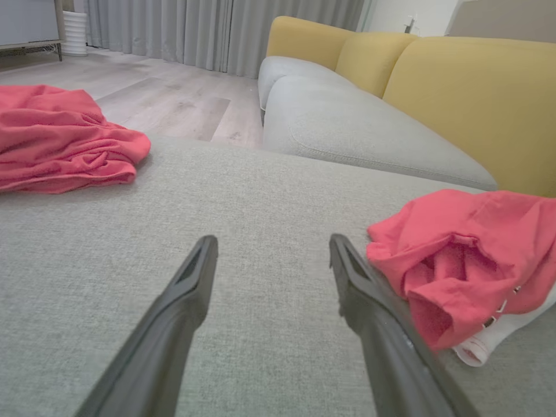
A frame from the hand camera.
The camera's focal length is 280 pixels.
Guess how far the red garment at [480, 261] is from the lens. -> Around 7.6 in
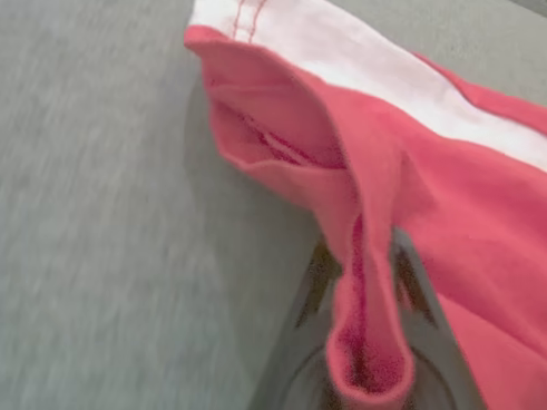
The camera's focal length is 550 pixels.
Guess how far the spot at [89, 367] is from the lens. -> Around 4.4 in
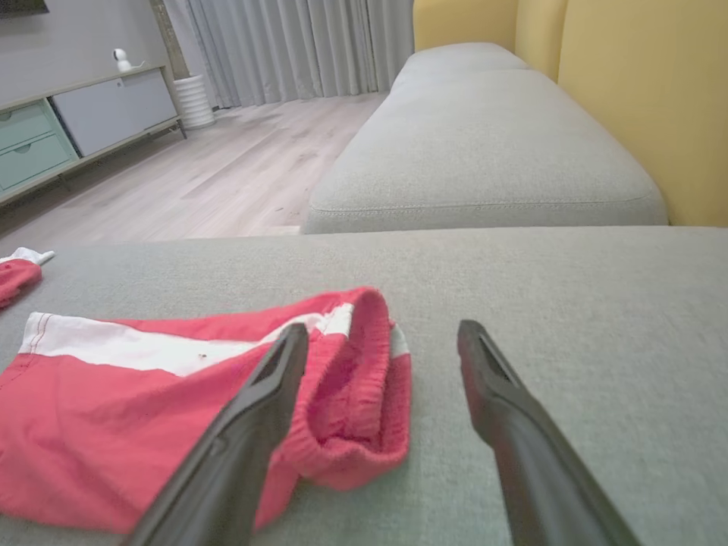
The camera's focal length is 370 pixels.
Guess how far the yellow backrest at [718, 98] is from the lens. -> Around 18.0 in
